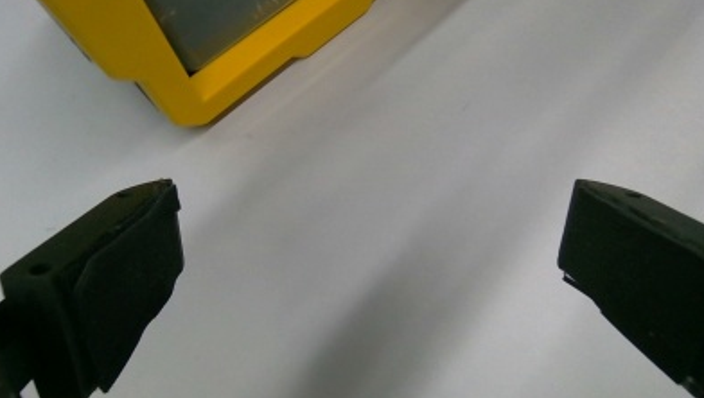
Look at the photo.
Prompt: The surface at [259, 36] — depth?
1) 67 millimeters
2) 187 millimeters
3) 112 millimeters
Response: 2) 187 millimeters

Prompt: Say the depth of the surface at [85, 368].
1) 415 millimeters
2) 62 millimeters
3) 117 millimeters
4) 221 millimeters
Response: 2) 62 millimeters

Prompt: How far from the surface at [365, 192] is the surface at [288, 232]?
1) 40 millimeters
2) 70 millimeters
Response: 1) 40 millimeters

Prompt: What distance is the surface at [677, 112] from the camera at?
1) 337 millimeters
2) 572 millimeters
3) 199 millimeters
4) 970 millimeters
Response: 3) 199 millimeters

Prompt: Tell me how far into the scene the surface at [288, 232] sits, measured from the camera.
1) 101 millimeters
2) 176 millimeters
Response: 2) 176 millimeters

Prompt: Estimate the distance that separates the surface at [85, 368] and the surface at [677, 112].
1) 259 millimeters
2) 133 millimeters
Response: 1) 259 millimeters

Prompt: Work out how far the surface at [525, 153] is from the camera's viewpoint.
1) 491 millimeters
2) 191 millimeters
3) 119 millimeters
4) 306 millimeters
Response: 2) 191 millimeters

